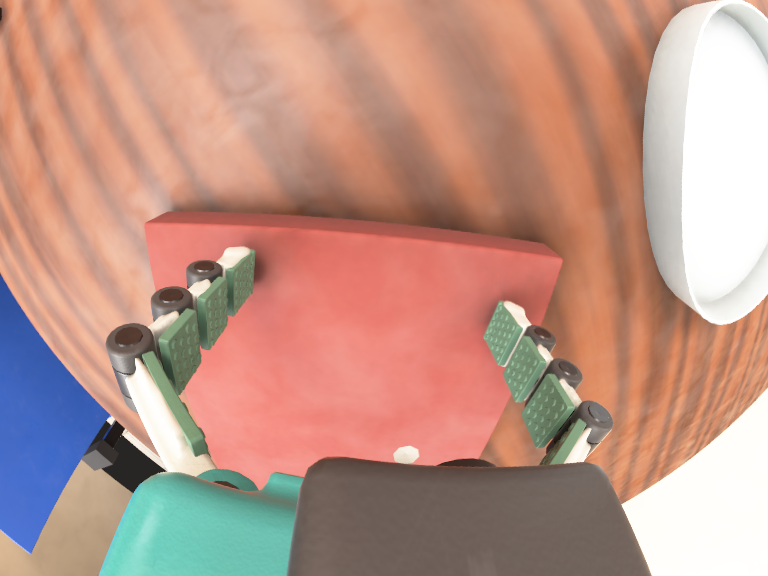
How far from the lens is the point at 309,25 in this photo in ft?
0.39

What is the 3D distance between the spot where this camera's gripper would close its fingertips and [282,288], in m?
0.05

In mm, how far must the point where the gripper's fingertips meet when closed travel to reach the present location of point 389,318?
18

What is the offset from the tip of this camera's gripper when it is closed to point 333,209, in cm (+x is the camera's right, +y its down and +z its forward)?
(-2.2, -4.4, 1.1)

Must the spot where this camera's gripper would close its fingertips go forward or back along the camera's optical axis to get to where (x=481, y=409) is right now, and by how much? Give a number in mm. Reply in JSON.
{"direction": "forward", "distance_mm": 45}

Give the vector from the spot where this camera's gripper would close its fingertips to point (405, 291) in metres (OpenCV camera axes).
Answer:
(0.014, -0.002, 0.005)

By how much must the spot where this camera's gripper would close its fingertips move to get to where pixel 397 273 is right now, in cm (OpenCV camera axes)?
(1.0, -1.0, 0.1)

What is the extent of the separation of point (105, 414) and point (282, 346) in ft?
2.45

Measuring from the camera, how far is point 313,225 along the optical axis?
0.15m

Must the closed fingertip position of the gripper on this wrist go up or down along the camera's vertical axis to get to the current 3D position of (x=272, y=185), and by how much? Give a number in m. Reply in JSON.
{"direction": "up", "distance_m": 0.056}

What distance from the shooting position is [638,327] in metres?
0.20

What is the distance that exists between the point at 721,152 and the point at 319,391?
0.34 m

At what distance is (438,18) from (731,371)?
0.53 meters

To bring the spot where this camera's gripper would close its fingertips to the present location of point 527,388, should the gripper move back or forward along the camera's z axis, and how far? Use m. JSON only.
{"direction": "back", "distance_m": 0.035}

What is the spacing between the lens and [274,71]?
0.13 meters

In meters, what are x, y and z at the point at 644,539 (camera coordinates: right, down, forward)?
(0.688, 0.664, 0.469)

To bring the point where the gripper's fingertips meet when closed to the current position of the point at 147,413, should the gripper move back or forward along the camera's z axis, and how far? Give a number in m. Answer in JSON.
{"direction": "back", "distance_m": 0.091}

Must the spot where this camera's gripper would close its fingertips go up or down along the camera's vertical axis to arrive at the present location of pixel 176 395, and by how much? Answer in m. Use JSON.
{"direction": "down", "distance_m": 0.021}

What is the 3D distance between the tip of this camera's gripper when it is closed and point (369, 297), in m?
0.007

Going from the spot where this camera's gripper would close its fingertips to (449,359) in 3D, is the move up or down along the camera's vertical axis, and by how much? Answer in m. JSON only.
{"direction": "down", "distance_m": 0.036}
